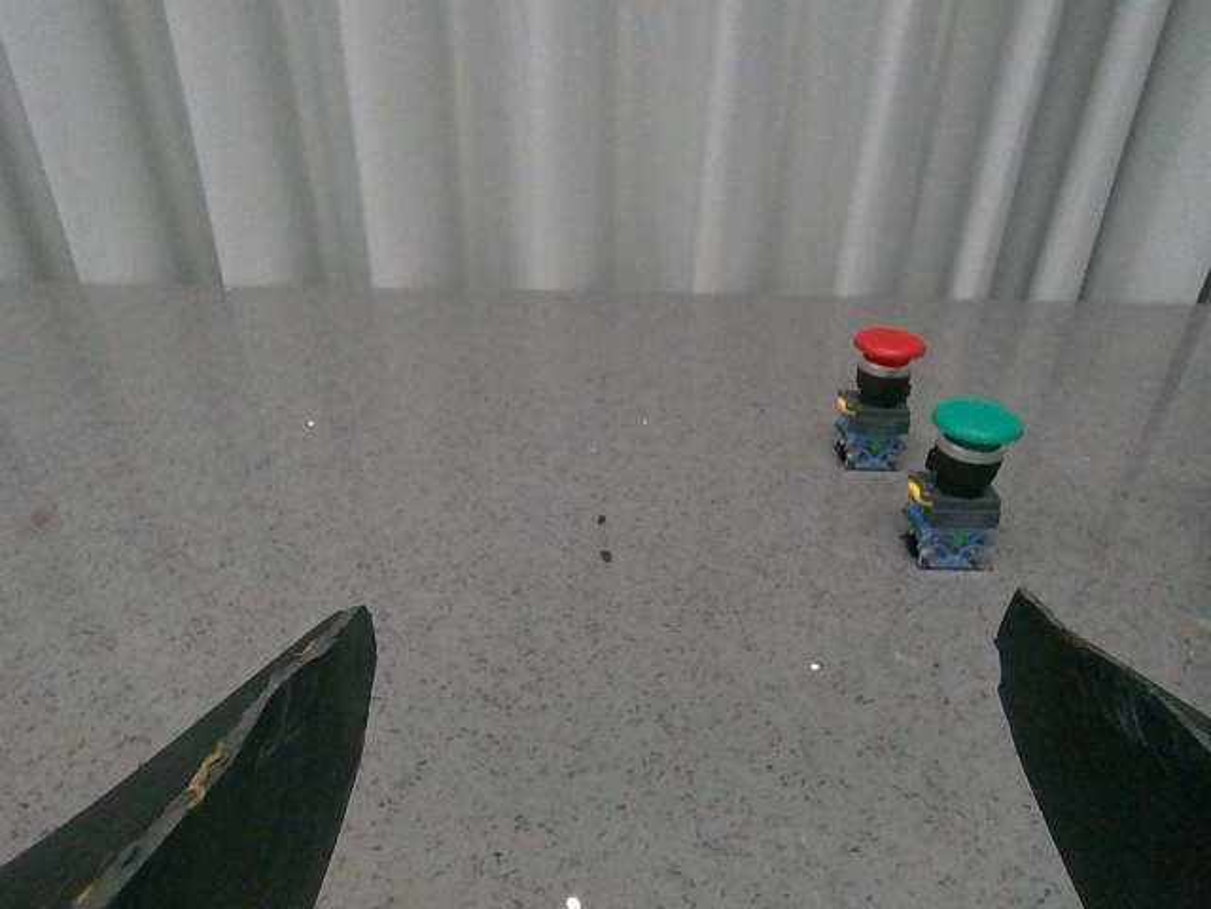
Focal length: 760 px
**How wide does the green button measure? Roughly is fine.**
36 mm

